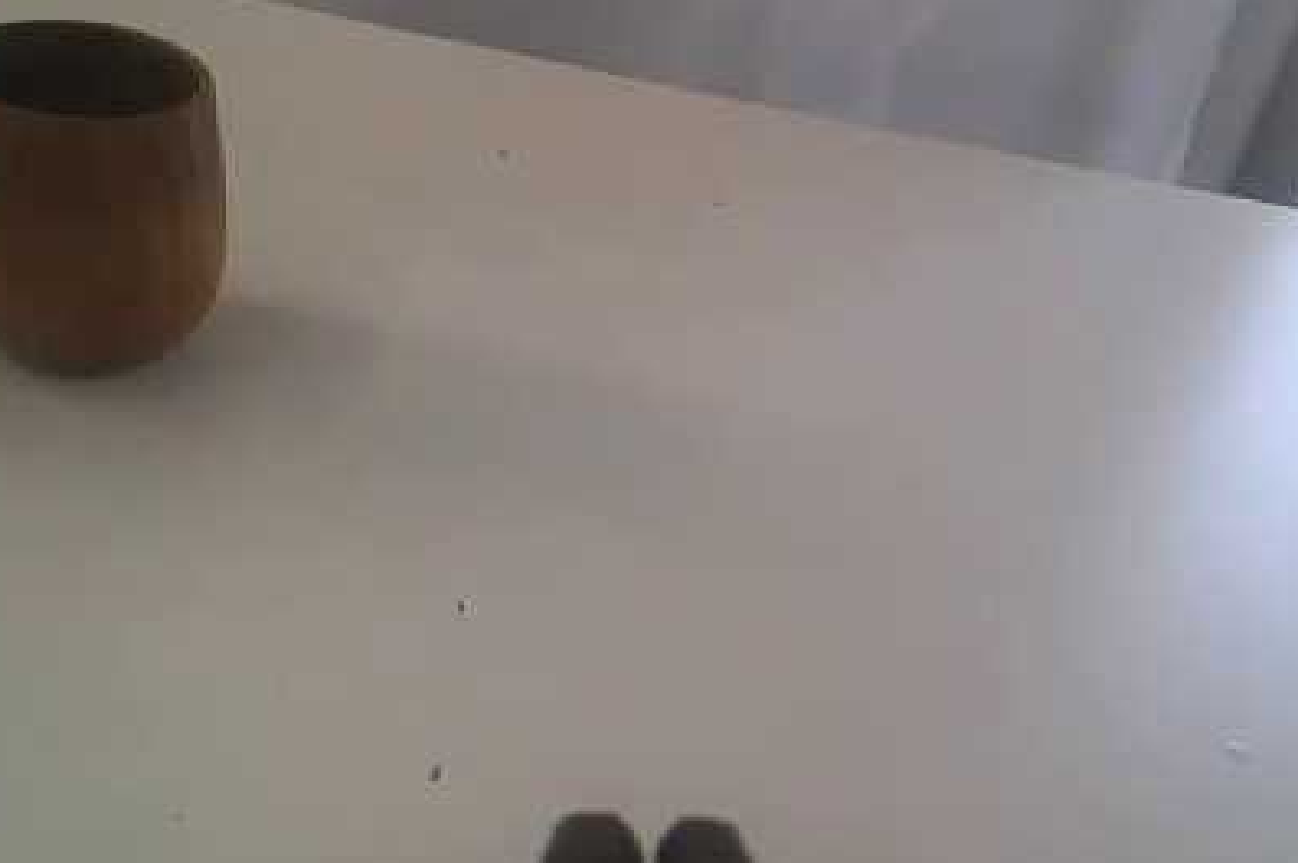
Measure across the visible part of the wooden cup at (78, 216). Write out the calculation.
Real size: about 9.6 cm
Edges: (78, 24), (78, 374)
Apparent size = 374 - 24 = 350 px
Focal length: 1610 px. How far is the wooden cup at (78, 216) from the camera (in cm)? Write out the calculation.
Distance = focal length * real size / apparent size = 1610 * 9.6 / 350 = 44.2 cm
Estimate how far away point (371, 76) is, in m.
0.67
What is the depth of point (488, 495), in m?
0.44
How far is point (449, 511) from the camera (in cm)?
42.9
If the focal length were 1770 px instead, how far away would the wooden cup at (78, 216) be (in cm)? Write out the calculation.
Distance = focal length * real size / apparent size = 1770 * 9.6 / 350 = 48.5 cm
